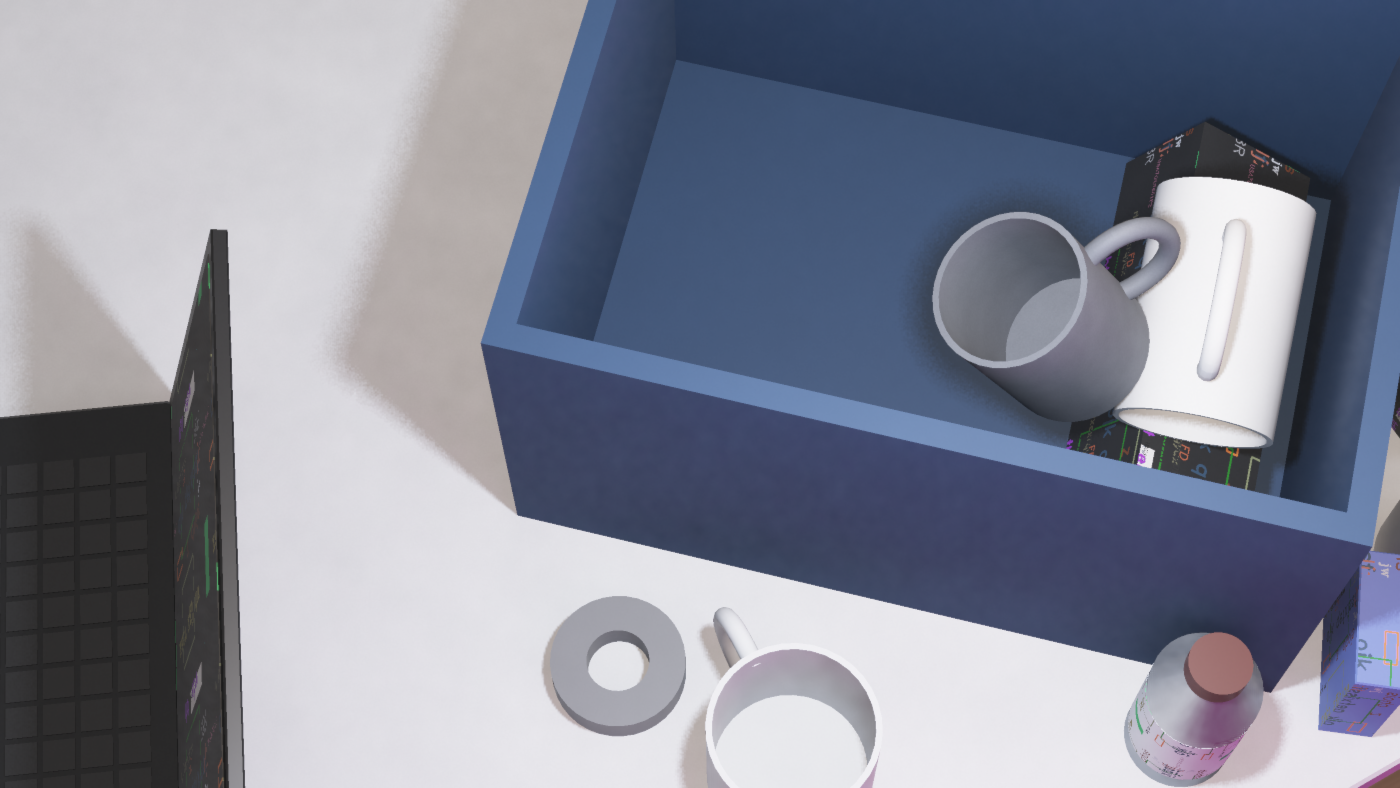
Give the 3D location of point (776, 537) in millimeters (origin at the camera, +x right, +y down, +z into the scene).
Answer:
(38, 72, 1264)

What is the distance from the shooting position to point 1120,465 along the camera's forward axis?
1105 mm

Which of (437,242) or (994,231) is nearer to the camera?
(994,231)

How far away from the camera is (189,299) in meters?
1.384

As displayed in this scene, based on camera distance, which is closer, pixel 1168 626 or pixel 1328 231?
pixel 1168 626

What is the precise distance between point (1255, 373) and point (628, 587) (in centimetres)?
34.4

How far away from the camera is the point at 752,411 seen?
112.4 centimetres

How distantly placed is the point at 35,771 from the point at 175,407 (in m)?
0.197

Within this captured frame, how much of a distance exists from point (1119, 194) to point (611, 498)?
13.64 inches

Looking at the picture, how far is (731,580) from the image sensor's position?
131.7cm

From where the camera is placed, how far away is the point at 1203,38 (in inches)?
50.63

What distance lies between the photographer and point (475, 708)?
1291mm

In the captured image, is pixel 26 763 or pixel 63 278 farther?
pixel 63 278

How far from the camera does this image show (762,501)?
1.223 metres

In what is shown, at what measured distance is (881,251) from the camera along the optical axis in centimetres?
138.9

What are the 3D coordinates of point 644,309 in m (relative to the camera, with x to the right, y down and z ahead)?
(-0.030, -0.046, 1.376)

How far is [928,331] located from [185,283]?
1.337ft
